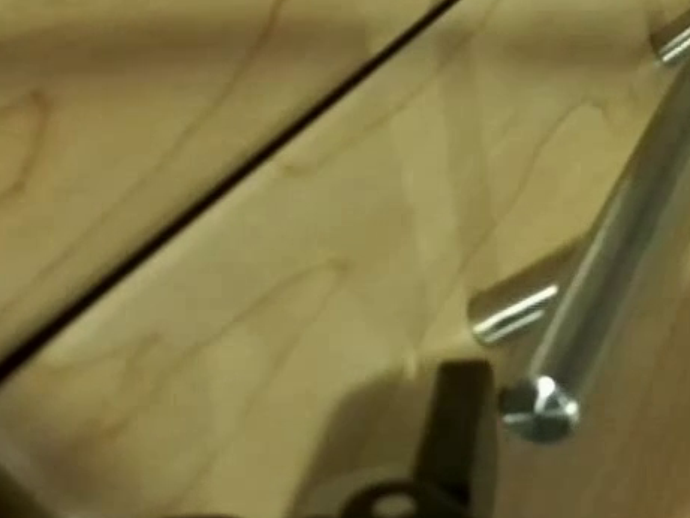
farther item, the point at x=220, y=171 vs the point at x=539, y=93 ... The point at x=539, y=93.
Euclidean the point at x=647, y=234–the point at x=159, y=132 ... 7.4 cm.
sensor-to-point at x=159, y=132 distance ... 16.3 cm.
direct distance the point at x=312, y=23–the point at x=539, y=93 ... 6.0 cm.
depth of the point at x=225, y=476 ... 14.4 cm.
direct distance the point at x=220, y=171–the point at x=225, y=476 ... 4.6 cm.
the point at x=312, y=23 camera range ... 19.4 cm.
